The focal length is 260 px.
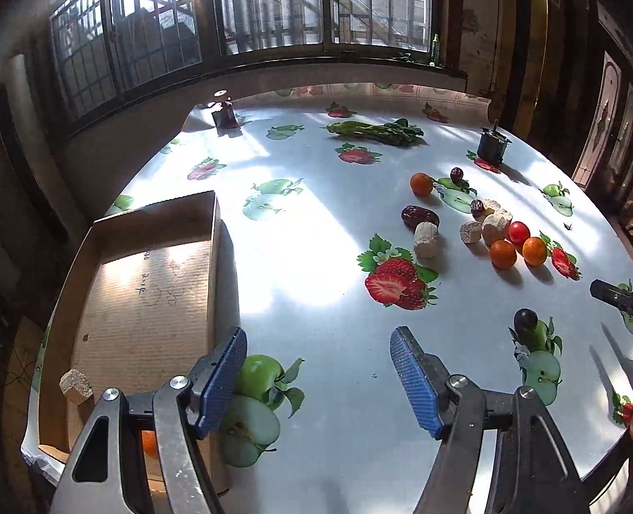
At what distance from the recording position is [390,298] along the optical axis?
0.715 feet

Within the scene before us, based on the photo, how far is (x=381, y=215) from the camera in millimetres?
293

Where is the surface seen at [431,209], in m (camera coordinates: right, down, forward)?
(0.147, -0.062, 0.300)

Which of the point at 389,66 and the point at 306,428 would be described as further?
the point at 389,66

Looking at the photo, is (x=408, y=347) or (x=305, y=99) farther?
(x=305, y=99)

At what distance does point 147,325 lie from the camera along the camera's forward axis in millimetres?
200

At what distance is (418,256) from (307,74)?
119.0cm

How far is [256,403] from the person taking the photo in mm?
162

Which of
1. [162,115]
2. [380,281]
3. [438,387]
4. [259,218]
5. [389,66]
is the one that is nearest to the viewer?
[438,387]

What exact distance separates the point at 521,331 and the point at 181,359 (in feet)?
0.99

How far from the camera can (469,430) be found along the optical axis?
48 mm

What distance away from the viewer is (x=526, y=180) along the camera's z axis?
367mm

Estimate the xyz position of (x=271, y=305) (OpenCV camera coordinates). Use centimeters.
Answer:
(-4.0, 4.3, 21.9)

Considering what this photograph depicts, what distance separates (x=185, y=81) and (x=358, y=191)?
1.28 metres

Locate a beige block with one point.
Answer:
(76,386)

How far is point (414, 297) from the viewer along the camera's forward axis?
8.56 inches

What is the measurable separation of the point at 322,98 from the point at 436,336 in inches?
25.10

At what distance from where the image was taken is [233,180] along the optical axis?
367mm
